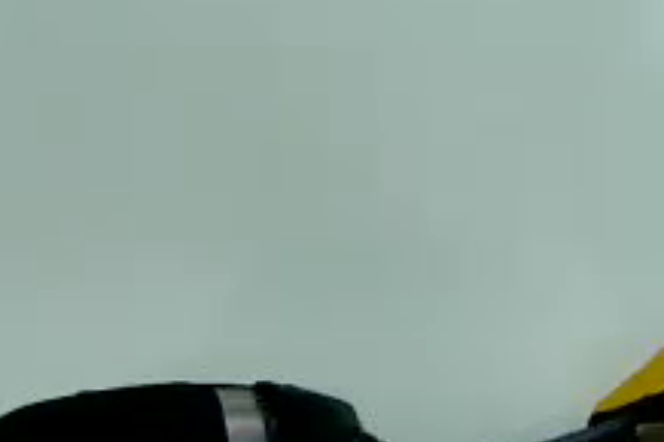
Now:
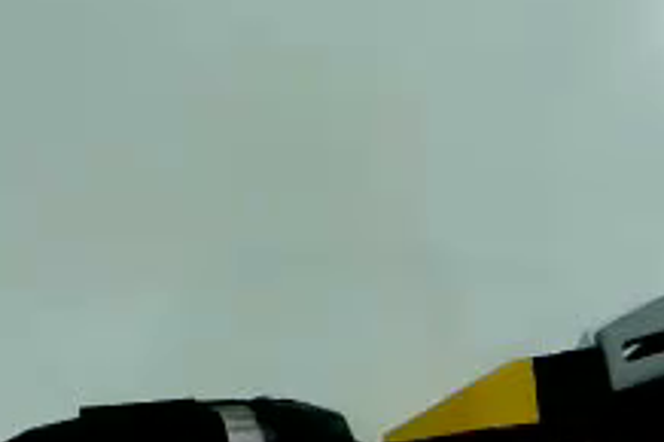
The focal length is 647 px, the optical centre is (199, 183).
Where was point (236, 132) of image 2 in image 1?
[239, 119]
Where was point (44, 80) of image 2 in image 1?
[43, 77]
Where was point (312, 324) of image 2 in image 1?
[323, 311]
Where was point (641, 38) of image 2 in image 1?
[656, 6]
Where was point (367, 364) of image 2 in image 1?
[381, 349]
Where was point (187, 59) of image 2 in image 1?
[188, 48]
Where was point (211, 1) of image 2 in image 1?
out of view
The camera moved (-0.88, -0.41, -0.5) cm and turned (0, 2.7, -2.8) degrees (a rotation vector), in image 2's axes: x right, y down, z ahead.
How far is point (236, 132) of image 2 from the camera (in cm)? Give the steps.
Match in image 1: (239, 119)
Lens distortion: small
Without the rotation = (239, 119) rotated by (0, -2.7, 2.8) degrees = (212, 120)
Shift in x = 212 - 236 = -24 px
Pixels from centre = 212 - 199 = 13 px
Depth = (focal length * move right - pixels from centre * move ahead) / shift = (647 * (-0.88) - 13 * (-0.5)) / (-24) = (-569.36 - (-6.5)) / (-24) = -562.86 / (-24) = 23.5 cm
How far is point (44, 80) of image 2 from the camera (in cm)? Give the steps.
Match in image 1: (43, 77)
Lens distortion: small
Without the rotation = (43, 77) rotated by (0, -2.7, 2.8) degrees = (16, 67)
Shift in x = 16 - 44 = -28 px
Pixels from centre = 16 - 199 = -183 px
Depth = (focal length * move right - pixels from centre * move ahead) / shift = (647 * (-0.88) - (-183) * (-0.5)) / (-28) = (-569.36 - 91.5) / (-28) = -660.86 / (-28) = 23.6 cm
